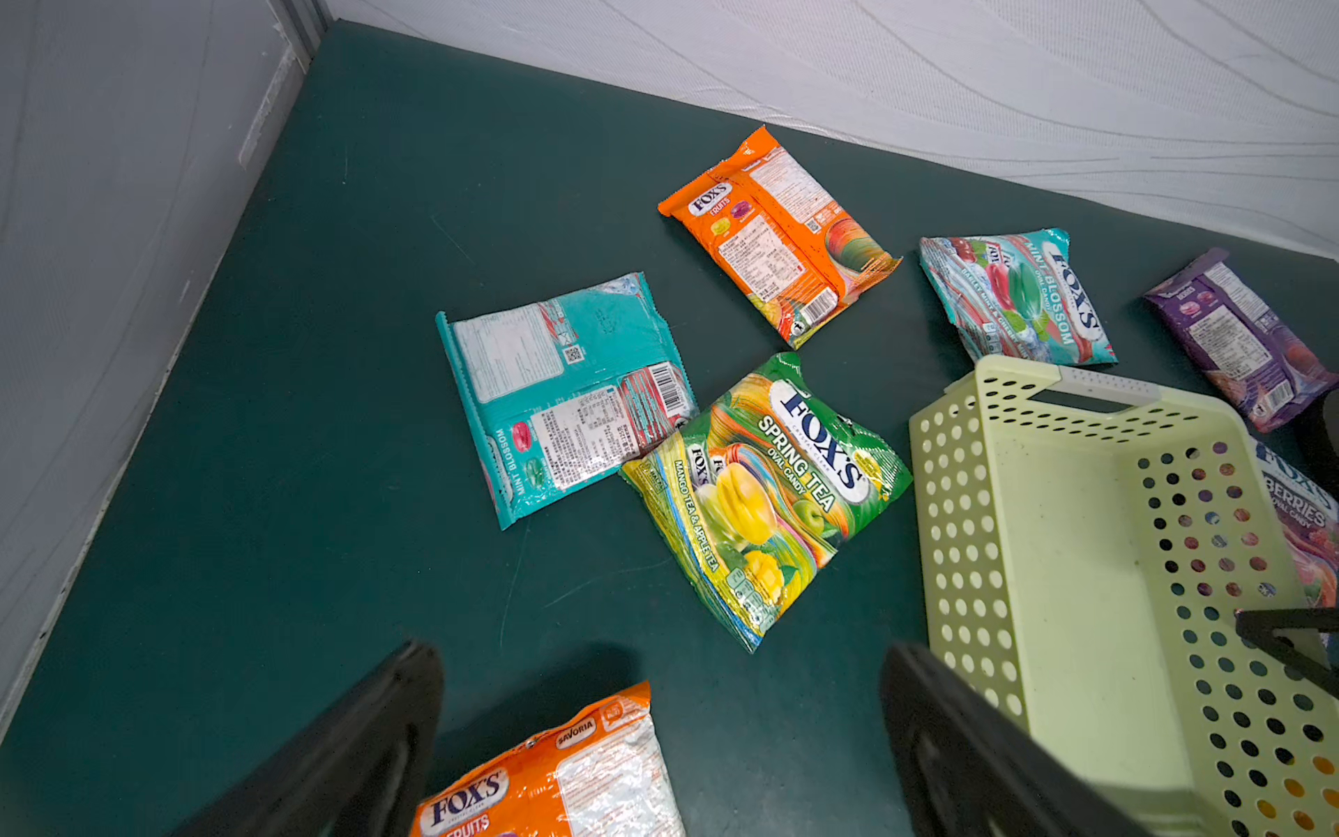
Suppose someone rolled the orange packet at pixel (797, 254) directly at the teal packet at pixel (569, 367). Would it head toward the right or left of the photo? Left
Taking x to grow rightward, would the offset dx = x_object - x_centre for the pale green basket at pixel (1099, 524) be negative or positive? Positive
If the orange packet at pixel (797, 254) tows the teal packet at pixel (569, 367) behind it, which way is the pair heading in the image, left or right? Right
